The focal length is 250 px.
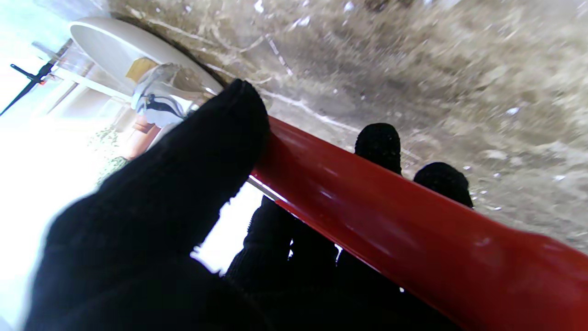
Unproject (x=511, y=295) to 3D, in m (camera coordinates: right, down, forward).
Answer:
(0.055, 0.032, 0.063)

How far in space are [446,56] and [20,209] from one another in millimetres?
1072

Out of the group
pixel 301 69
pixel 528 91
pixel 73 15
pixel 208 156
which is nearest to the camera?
pixel 208 156

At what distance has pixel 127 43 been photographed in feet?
0.79

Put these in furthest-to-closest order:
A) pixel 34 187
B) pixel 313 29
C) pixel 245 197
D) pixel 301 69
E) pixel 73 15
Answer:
1. pixel 34 187
2. pixel 245 197
3. pixel 73 15
4. pixel 301 69
5. pixel 313 29

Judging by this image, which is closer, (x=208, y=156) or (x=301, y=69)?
(x=208, y=156)

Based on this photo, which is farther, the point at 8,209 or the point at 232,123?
the point at 8,209

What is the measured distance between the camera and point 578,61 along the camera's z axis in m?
0.11

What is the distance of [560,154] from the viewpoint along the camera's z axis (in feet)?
0.54

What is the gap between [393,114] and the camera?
0.21 meters

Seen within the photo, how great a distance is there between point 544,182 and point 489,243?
19.9cm

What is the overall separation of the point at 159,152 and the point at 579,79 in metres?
0.18

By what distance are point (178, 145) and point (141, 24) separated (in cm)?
29.1

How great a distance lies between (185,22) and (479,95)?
24.5 cm

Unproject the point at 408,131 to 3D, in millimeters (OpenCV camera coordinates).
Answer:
(98, -34, 223)

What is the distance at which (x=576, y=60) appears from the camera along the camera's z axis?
0.362ft

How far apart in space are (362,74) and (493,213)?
9.90 inches

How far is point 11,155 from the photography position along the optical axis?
797mm

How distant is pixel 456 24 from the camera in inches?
4.78

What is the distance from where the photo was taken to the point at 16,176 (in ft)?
2.50

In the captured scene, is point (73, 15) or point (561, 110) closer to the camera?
point (561, 110)

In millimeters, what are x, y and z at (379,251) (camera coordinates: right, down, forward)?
(26, 26, 79)

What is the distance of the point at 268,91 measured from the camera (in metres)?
0.28
